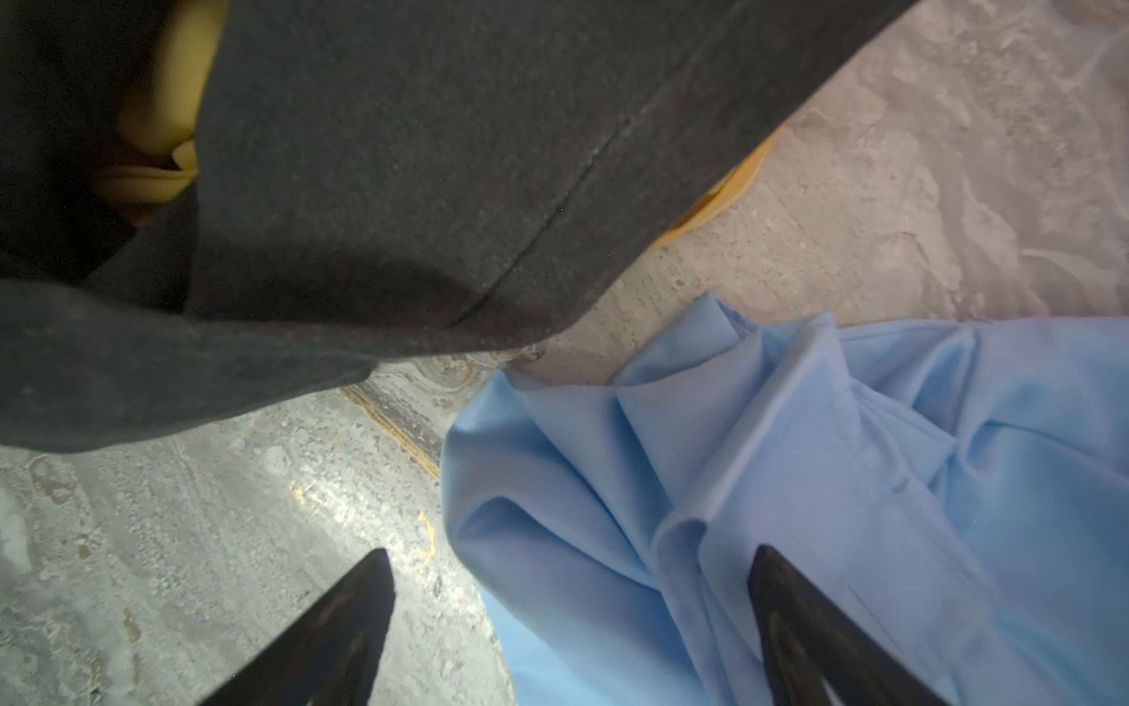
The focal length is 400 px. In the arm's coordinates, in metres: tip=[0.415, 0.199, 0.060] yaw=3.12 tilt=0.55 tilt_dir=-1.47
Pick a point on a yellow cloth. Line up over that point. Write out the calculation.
Yellow cloth: pixel (135, 185)
Going straight down, the gripper lands at: (566, 541)
Gap right in the image ≈ -0.132 m
Gap up in the image ≈ 0.098 m
Image right, in the arm's axes = (cos(yaw), sin(yaw)) = (cos(3.12), sin(3.12)) = (-1.000, 0.022)
Image up, in the arm's axes = (-sin(yaw), cos(yaw)) = (-0.022, -1.000)
Move = gap right × image right + gap up × image up = -0.132 × (-1.000, 0.022) + 0.098 × (-0.022, -1.000) = (0.130, -0.101) m
Goal = tip + move = (0.415, 0.199) + (0.130, -0.101) = (0.545, 0.098) m
Distance to move = √(0.130² + (-0.101)²) = 0.165 m
Lined up before the move (within 0.02 m)? 0.165 ≥ 0.02, so no
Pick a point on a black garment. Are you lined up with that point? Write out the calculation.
Black garment: pixel (453, 157)
Going straight down, the gripper lands at: (566, 541)
Gap right in the image ≈ -0.021 m
Gap up in the image ≈ 0.084 m
Image right, in the arm's axes = (cos(yaw), sin(yaw)) = (cos(3.12), sin(3.12)) = (-1.000, 0.022)
Image up, in the arm's axes = (-sin(yaw), cos(yaw)) = (-0.022, -1.000)
Move = gap right × image right + gap up × image up = -0.021 × (-1.000, 0.022) + 0.084 × (-0.022, -1.000) = (0.019, -0.084) m
Goal = tip + move = (0.415, 0.199) + (0.019, -0.084) = (0.434, 0.115) m
Distance to move = √(0.019² + (-0.084)²) = 0.086 m
Lined up (within 0.02 m)? 0.086 ≥ 0.02, so no
